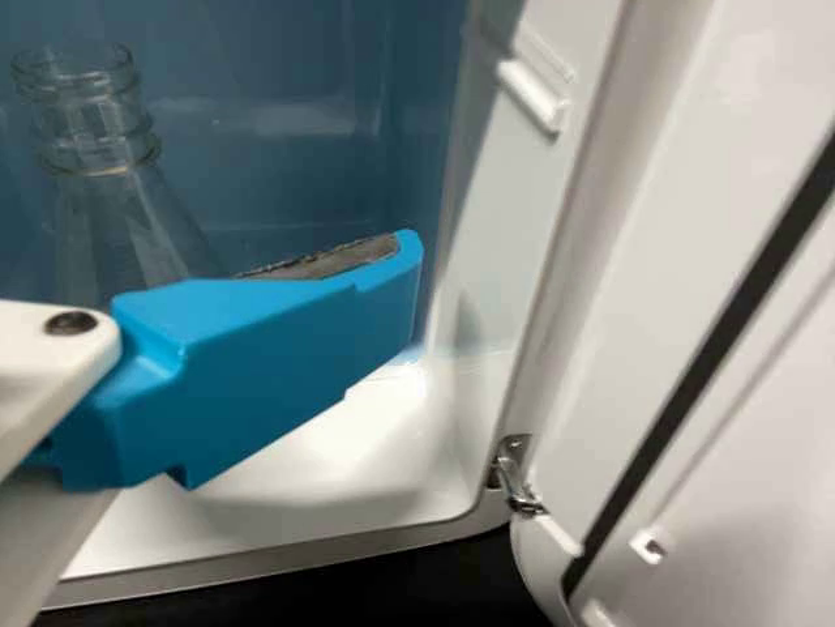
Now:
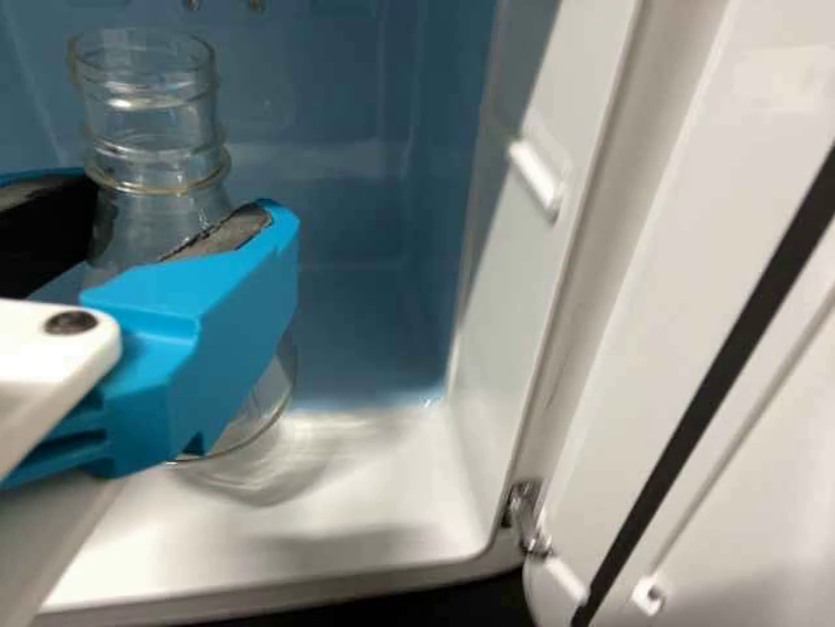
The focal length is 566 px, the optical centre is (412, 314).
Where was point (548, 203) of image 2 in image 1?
[547, 119]
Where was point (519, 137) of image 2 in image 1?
[511, 55]
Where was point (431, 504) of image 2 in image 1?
[411, 467]
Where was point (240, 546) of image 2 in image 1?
[207, 516]
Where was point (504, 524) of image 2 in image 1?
[490, 485]
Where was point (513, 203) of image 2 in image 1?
[504, 127]
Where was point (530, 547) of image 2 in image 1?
[518, 503]
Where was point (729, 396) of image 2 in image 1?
[750, 325]
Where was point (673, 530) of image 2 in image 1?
[677, 478]
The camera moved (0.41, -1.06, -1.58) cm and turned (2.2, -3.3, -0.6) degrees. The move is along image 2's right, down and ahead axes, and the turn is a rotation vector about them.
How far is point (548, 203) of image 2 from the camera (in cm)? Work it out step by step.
In image 1: (547, 119)
Lens distortion: small
Corrected for the turn = (547, 119) rotated by (-2.2, 3.3, 0.6) degrees = (582, 142)
Parallax in y = 142 − 203 = -61 px
Pixels from centre = 142 − 314 = -172 px
Depth = (focal length × move down − pixels from centre × move ahead) / parallax = (566 × (-1.06) − (-172) × (-1.58)) / (-61) = (-599.96 − 271.76) / (-61) = -871.72 / (-61) = 14.3 cm
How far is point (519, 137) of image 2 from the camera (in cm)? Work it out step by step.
In image 1: (511, 55)
Lens distortion: small
Corrected for the turn = (511, 55) rotated by (-2.2, 3.3, 0.6) degrees = (546, 79)
Parallax in y = 79 − 137 = -58 px
Pixels from centre = 79 − 314 = -235 px
Depth = (focal length × move down − pixels from centre × move ahead) / parallax = (566 × (-1.06) − (-235) × (-1.58)) / (-58) = (-599.96 − 371.3) / (-58) = -971.26 / (-58) = 16.7 cm
